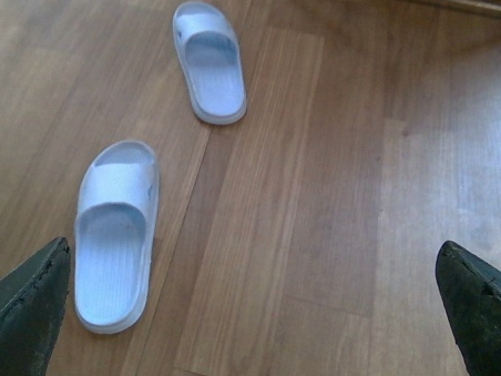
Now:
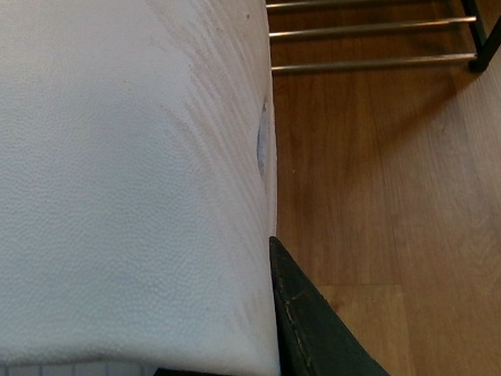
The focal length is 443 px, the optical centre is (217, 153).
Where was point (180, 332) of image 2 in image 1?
moved
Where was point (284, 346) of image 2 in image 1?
on the gripper
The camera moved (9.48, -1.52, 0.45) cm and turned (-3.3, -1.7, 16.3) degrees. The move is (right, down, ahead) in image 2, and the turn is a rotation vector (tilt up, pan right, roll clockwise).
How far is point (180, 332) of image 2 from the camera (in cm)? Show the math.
In image 1: it moved, so can't triangulate
Depth by eye ~ 6.0 cm
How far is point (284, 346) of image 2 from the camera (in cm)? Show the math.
In image 1: it moves with the camera, so can't triangulate
Depth by eye ~ 6.7 cm
